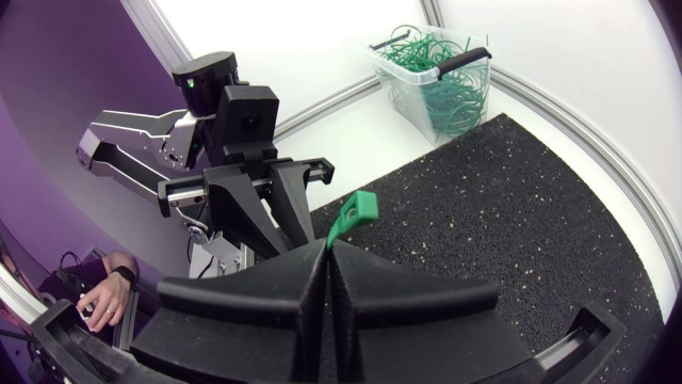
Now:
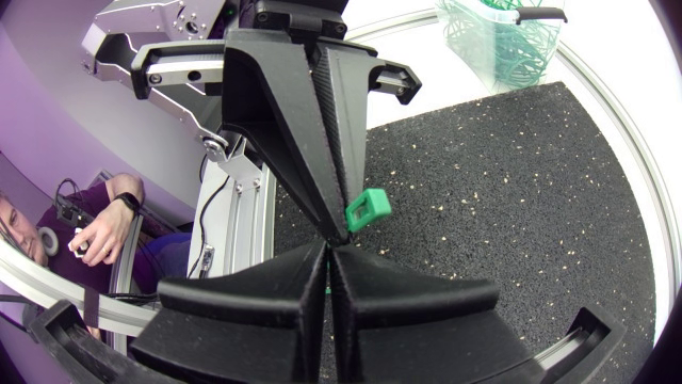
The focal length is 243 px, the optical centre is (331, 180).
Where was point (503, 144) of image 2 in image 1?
[447, 192]
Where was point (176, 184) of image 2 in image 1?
[166, 263]
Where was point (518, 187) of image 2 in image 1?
[464, 228]
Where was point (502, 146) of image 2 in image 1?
[446, 195]
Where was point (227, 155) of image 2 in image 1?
[209, 238]
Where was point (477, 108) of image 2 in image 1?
[422, 165]
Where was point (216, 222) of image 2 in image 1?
hidden
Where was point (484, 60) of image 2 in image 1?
[423, 118]
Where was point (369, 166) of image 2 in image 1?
hidden
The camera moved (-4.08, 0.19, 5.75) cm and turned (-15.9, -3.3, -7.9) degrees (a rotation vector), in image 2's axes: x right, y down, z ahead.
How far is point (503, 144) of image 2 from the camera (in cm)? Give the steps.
Match in image 1: (447, 192)
Lens distortion: too large to triangulate
Depth by eye ≈ 28.2 cm
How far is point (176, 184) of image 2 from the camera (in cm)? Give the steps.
Match in image 1: (166, 263)
Lens distortion: too large to triangulate
Depth by eye ≈ 128.6 cm
